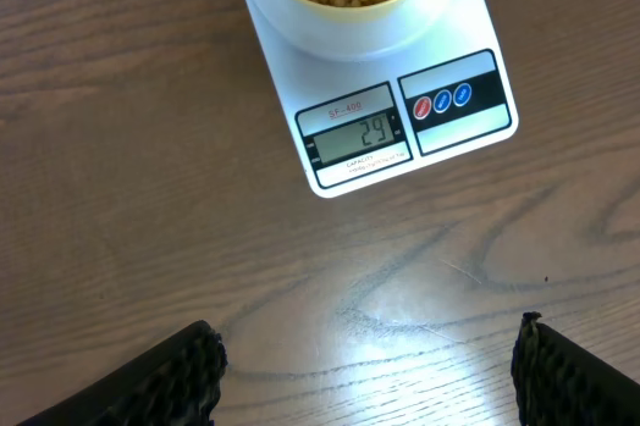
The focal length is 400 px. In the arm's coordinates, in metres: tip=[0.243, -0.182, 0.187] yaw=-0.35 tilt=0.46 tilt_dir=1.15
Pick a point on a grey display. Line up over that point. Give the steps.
Grey display: at (364, 134)
Where the gripper would land: (360, 253)
Offset right in the picture: about 0.002 m
Offset up in the picture: about 0.083 m
Picture right, in the arm's axes = (cos(yaw), sin(yaw)) = (cos(-0.35), sin(-0.35)) = (0.939, -0.343)
Picture up, in the arm's axes = (-sin(yaw), cos(yaw)) = (0.343, 0.939)
Move = offset right * picture right + offset up * picture up = 0.002 * (0.939, -0.343) + 0.083 * (0.343, 0.939) = (0.030, 0.077) m
Target = tip + move = (0.243, -0.182) + (0.030, 0.077) = (0.273, -0.105) m
Length of the move = sqrt(0.030^2 + 0.077^2) = 0.083 m
Lined up already (within 0.02 m)? 0.083 >= 0.02, so no
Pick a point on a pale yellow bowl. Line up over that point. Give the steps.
Pale yellow bowl: at (368, 12)
Where the gripper would land: (360, 253)
Offset right in the picture: about 0.002 m
Offset up in the picture: about 0.136 m
Picture right, in the arm's axes = (cos(yaw), sin(yaw)) = (cos(-0.35), sin(-0.35)) = (0.939, -0.343)
Picture up, in the arm's axes = (-sin(yaw), cos(yaw)) = (0.343, 0.939)
Move = offset right * picture right + offset up * picture up = 0.002 * (0.939, -0.343) + 0.136 * (0.343, 0.939) = (0.049, 0.127) m
Target = tip + move = (0.243, -0.182) + (0.049, 0.127) = (0.292, -0.055) m
Length of the move = sqrt(0.049^2 + 0.127^2) = 0.136 m
Lined up already (within 0.02 m)? 0.136 >= 0.02, so no
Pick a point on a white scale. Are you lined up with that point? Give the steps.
White scale: at (397, 103)
Where the gripper would land: (360, 253)
Offset right in the picture: about 0.024 m
Offset up in the picture: about 0.103 m
Picture right, in the arm's axes = (cos(yaw), sin(yaw)) = (cos(-0.35), sin(-0.35)) = (0.939, -0.343)
Picture up, in the arm's axes = (-sin(yaw), cos(yaw)) = (0.343, 0.939)
Move = offset right * picture right + offset up * picture up = 0.024 * (0.939, -0.343) + 0.103 * (0.343, 0.939) = (0.058, 0.088) m
Target = tip + move = (0.243, -0.182) + (0.058, 0.088) = (0.301, -0.094) m
Length of the move = sqrt(0.058^2 + 0.088^2) = 0.105 m
Lined up (within 0.02 m)? 0.105 >= 0.02, so no
